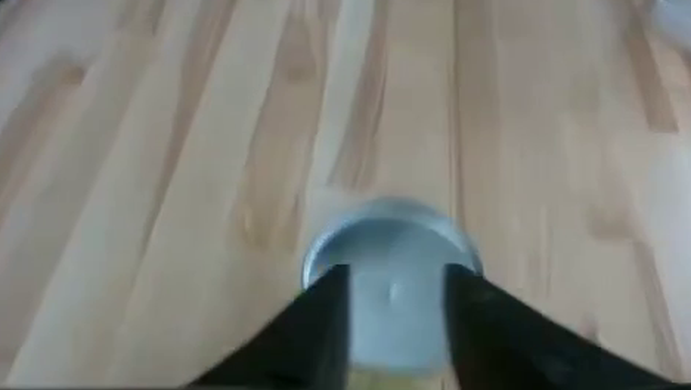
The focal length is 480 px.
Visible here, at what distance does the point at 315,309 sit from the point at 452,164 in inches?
10.11

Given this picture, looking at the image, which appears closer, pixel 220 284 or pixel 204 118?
pixel 220 284

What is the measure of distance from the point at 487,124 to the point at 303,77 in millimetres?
139

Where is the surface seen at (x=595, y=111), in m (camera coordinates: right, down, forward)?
(0.185, -0.062, 0.355)

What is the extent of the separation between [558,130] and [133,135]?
0.294 m

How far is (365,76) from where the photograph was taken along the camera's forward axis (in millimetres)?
368

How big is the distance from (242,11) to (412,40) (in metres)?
0.142

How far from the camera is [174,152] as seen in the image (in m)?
0.323

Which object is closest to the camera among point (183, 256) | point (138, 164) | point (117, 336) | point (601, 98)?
point (117, 336)

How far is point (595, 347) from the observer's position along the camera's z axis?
0.223 ft

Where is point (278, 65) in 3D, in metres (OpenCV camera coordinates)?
(-0.050, -0.097, 0.371)

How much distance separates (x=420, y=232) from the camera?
7.43 inches

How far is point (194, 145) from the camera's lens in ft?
1.072

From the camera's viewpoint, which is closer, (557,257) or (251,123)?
(557,257)

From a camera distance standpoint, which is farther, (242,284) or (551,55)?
(551,55)

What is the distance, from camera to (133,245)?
0.934 feet

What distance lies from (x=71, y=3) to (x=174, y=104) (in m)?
0.151

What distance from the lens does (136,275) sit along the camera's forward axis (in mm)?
274

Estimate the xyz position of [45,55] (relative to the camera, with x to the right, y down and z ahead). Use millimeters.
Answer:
(-225, -104, 371)

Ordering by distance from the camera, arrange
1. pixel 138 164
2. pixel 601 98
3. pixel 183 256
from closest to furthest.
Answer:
pixel 183 256 → pixel 138 164 → pixel 601 98

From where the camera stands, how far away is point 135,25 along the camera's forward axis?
393 millimetres

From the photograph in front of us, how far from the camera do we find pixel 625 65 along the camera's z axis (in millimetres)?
384

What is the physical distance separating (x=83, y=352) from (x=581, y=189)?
12.16 inches
